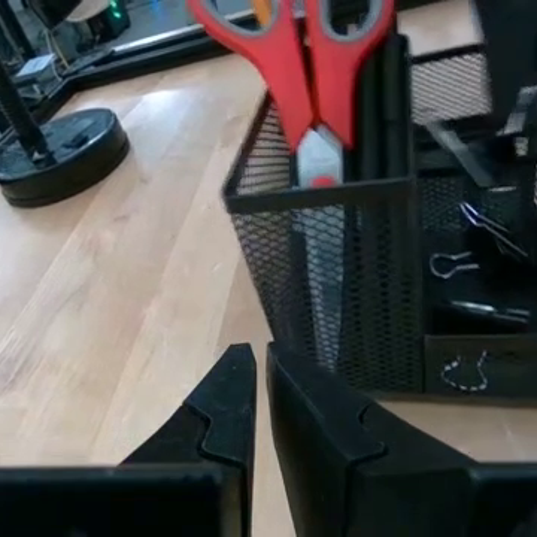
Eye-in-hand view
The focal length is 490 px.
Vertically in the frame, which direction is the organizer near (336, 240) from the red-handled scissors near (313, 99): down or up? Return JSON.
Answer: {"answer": "down"}
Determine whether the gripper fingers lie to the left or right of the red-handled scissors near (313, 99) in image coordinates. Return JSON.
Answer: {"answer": "left"}
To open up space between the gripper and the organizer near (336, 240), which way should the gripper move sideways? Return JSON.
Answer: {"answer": "left"}
